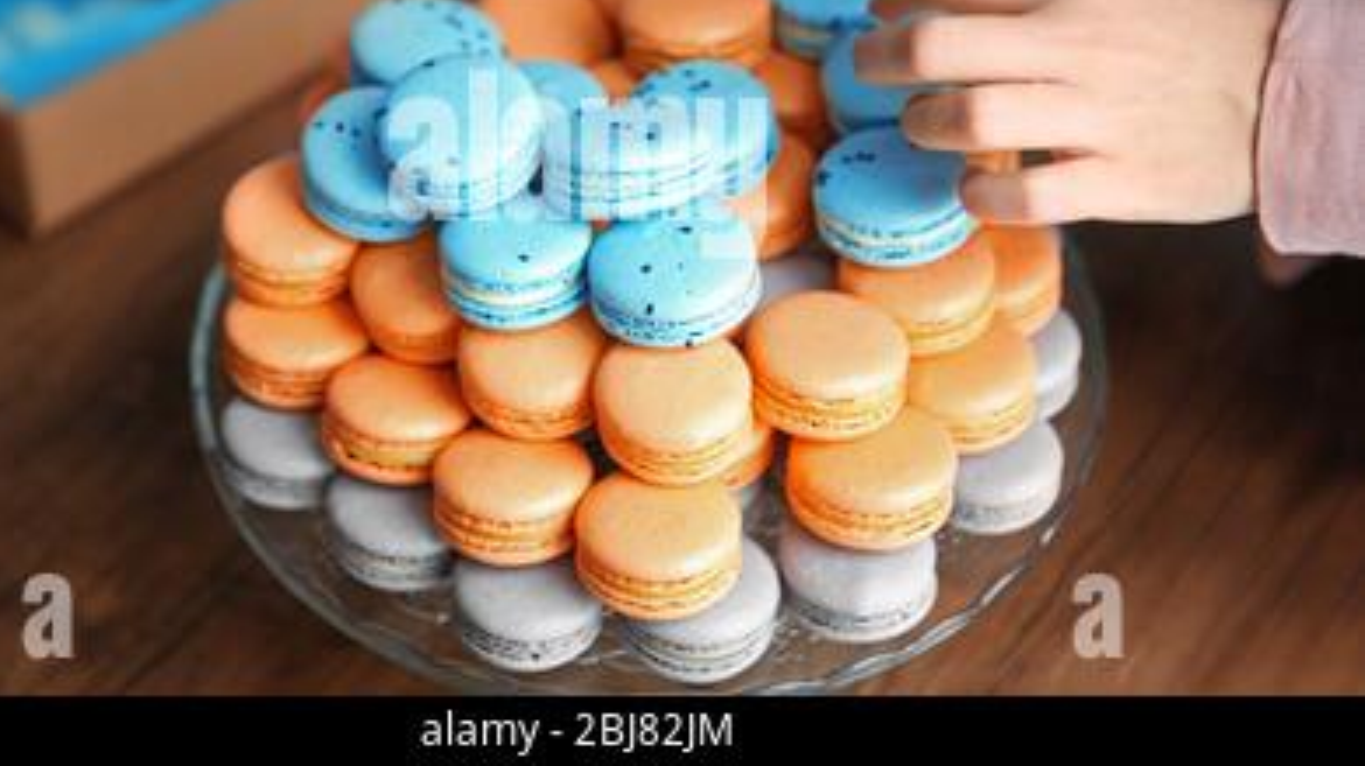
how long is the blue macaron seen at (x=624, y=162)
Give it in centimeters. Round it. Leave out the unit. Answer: 4
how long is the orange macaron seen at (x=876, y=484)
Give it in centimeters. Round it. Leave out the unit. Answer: 4
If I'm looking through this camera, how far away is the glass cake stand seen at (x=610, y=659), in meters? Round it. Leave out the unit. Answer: 0.83
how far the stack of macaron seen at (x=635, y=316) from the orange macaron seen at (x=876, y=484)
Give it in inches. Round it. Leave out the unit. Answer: 3
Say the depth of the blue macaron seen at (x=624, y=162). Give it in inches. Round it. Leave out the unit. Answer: 33
